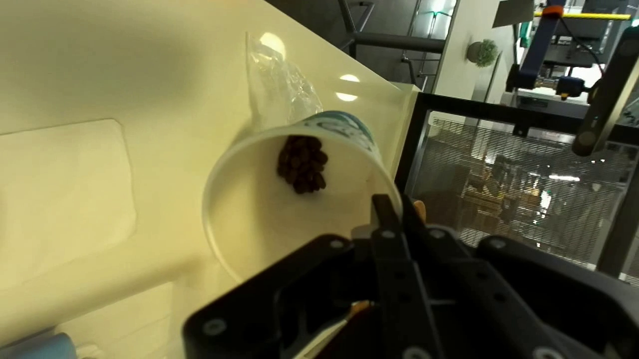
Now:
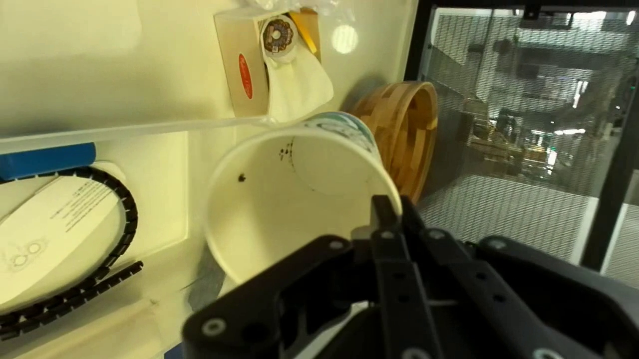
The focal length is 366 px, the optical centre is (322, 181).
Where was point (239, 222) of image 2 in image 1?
moved
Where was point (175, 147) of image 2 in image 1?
[156, 314]
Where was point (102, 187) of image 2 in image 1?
out of view
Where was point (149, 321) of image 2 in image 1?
out of view
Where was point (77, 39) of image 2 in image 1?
[69, 253]
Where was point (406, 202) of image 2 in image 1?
on the gripper
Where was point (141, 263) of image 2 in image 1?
out of view
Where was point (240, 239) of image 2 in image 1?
moved
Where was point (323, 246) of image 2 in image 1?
on the gripper
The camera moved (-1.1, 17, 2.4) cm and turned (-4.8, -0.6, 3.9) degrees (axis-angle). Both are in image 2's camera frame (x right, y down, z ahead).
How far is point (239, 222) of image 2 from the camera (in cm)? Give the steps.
In image 1: it moved, so can't triangulate
Depth by eye ≈ 18.2 cm
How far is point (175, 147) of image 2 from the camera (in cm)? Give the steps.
In image 1: (156, 314)
Lens distortion: small
With the camera's turn undone = (156, 314) rotated by (4.8, 0.6, -3.9) degrees = (173, 290)
Disparity in y = 290 − 147 = 143 px
Pixels from centre = 290 − 181 = 109 px
Depth = (focal length × move down − pixels from centre × move ahead) ÷ disparity = (366 × 17 − 109 × 2.4) ÷ 143 = (6222 − 261.6) ÷ 143 = 5960.4 ÷ 143 = 41.7 cm
